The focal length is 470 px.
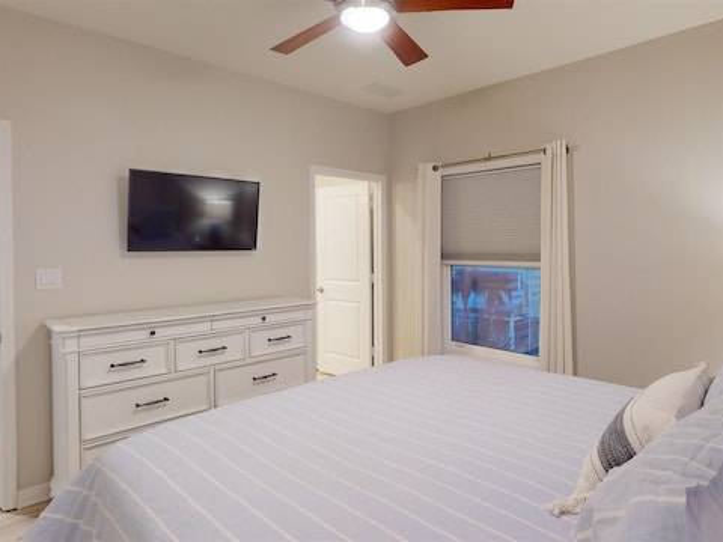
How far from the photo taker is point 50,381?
281 cm

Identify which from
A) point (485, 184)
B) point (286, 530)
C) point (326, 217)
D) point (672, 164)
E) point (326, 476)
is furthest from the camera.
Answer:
point (326, 217)

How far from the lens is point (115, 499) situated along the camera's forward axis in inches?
52.1

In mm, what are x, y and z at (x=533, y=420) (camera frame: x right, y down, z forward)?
(615, 533, 1634)

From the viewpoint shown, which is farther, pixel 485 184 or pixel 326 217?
pixel 326 217

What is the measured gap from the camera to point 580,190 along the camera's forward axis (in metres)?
3.18

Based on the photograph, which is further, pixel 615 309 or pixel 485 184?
pixel 485 184

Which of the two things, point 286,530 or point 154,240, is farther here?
point 154,240

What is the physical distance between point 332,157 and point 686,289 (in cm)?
283

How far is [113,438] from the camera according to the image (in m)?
2.63

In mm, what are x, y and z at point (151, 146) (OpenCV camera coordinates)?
(-1345, -802, 3147)

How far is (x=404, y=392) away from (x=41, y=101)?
2546 millimetres

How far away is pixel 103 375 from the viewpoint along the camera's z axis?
8.49 feet

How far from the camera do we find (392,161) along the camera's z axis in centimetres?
452

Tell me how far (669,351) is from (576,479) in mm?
2068

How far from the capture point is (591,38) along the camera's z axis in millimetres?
2805

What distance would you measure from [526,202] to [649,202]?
880mm

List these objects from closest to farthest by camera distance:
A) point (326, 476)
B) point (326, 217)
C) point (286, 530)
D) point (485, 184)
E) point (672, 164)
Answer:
point (286, 530), point (326, 476), point (672, 164), point (485, 184), point (326, 217)

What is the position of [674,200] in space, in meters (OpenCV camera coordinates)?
(1.92, -0.43, 2.75)

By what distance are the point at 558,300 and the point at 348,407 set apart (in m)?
2.04

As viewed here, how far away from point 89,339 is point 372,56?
2411 millimetres

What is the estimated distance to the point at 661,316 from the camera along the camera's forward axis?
282 cm

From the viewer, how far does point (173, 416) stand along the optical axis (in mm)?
2840
